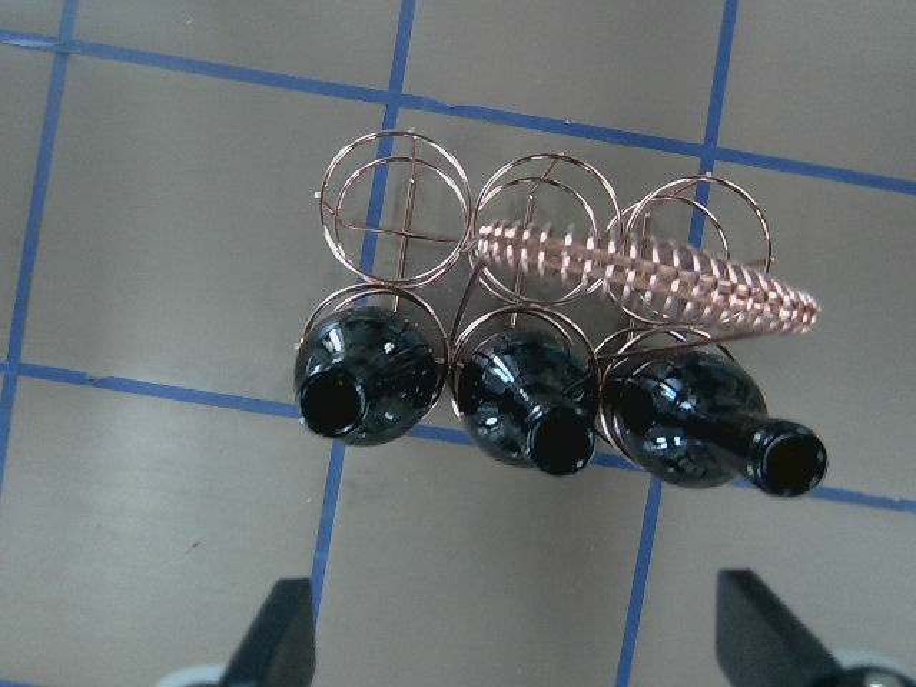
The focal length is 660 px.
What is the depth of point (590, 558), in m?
0.494
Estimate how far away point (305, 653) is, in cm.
13.8
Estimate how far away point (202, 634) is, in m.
0.490
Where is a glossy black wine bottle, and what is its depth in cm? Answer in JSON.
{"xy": [367, 368], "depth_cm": 25.0}
